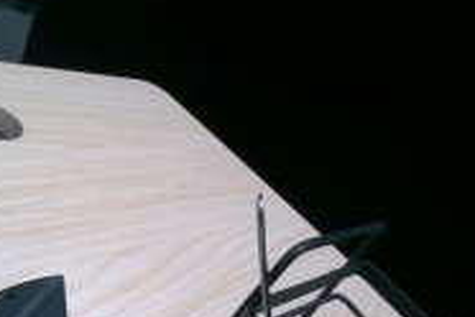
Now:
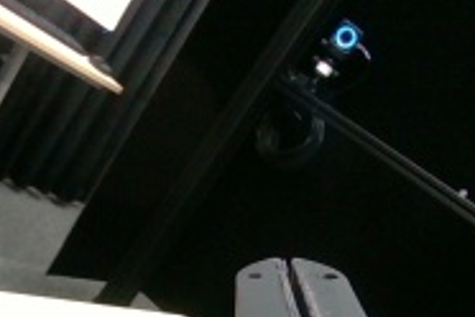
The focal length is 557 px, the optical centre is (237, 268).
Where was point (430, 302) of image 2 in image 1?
[446, 63]
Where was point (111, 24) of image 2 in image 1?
out of view
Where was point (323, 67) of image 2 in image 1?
out of view
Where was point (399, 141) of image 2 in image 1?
out of view
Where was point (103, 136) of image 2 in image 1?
out of view
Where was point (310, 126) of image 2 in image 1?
out of view
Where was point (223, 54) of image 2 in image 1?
out of view
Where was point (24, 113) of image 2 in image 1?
out of view
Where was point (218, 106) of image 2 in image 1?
out of view
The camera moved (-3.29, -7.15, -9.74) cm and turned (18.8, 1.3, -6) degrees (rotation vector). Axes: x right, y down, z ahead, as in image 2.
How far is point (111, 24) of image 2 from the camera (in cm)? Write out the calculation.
In image 1: out of view, so can't triangulate
Depth ≈ 197.8 cm
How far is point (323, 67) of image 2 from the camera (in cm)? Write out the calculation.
In image 1: out of view, so can't triangulate
Depth ≈ 159.2 cm
